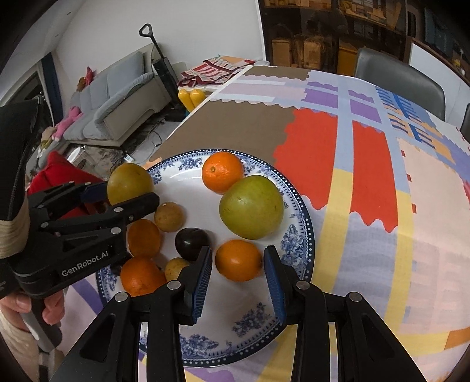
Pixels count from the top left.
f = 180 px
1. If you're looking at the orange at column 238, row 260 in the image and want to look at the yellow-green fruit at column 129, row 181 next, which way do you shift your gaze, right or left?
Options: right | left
left
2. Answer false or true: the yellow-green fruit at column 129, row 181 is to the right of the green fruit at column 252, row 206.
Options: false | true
false
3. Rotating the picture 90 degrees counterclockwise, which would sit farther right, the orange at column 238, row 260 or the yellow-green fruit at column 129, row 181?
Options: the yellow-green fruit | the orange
the orange
